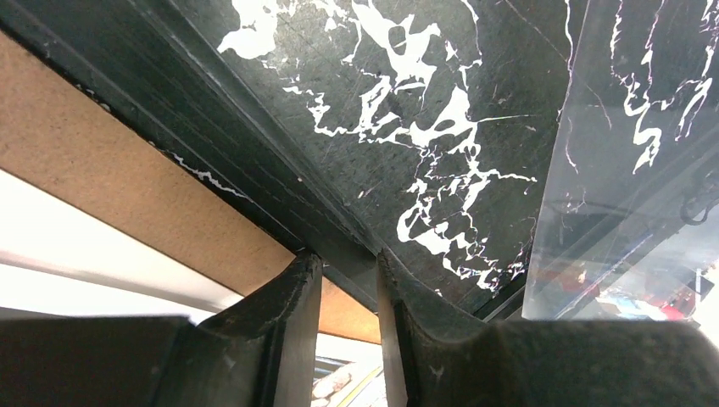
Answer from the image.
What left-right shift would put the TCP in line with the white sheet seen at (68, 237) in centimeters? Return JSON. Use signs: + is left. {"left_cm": 7.6}
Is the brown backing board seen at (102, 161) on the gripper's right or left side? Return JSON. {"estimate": "left"}
